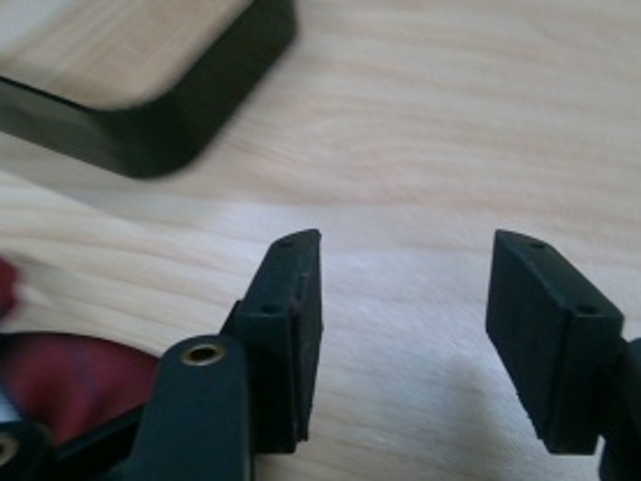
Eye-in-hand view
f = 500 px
In this picture, how far from the camera is the point at [463, 267], in centimeters? Return JSON.
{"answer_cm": 13.6}

Please compare the point at [42, 250] and the point at [260, 357] and say which is nearer to the camera. Return JSON.
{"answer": "point at [260, 357]"}

What's the camera's distance to the point at [489, 8], in centimeters? Return JSON.
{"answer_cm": 19.7}

